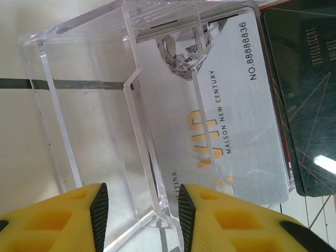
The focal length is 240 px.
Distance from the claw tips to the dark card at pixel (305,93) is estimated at 0.085 m.
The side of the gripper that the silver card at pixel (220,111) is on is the right.
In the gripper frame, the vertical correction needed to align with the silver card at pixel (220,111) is 0.023 m up.
